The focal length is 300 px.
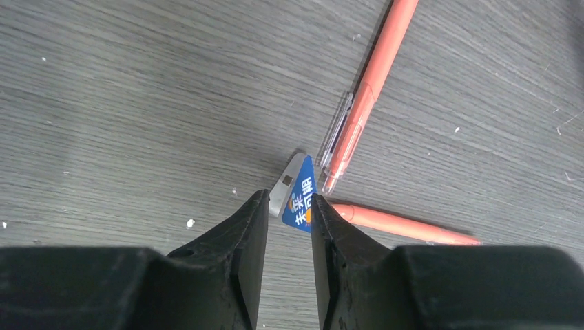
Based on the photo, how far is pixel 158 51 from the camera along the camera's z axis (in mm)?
130

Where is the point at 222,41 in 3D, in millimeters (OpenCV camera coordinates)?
(-33, -57, 136)

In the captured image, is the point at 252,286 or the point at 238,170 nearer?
the point at 252,286

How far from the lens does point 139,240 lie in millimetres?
156

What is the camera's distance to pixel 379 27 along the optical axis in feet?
0.507

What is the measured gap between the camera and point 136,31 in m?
0.125

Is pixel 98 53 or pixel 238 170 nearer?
pixel 98 53

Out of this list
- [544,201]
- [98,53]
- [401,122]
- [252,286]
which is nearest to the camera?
[252,286]

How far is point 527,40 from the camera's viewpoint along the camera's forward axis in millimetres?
184

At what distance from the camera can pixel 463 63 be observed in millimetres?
177

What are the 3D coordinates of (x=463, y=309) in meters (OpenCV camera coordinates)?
(0.018, 0.015, 0.031)

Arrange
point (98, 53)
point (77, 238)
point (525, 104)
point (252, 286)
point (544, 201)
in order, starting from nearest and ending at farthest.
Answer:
point (252, 286) < point (98, 53) < point (77, 238) < point (525, 104) < point (544, 201)

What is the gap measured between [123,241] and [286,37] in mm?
132

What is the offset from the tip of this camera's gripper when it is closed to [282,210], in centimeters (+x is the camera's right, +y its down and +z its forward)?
(-0.3, 0.7, 1.1)

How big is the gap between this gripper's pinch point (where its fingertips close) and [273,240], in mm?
42

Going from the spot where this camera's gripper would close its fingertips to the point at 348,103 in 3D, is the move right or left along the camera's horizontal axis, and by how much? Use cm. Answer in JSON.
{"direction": "right", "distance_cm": 3.3}

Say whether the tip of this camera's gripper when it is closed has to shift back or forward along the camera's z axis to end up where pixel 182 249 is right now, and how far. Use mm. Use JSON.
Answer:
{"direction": "back", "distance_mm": 72}

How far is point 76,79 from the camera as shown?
124 millimetres

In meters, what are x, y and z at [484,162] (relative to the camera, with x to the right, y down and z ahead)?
(0.134, -0.002, 0.208)

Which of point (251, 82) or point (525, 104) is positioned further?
point (525, 104)

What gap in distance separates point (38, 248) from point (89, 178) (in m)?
0.123

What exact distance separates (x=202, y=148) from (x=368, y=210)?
0.108 m

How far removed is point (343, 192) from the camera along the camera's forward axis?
7.21 inches

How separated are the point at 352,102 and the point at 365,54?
26 mm

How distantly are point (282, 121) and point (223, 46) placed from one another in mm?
46

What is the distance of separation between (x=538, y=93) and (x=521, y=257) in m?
0.227

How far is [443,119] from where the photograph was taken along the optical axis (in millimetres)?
186
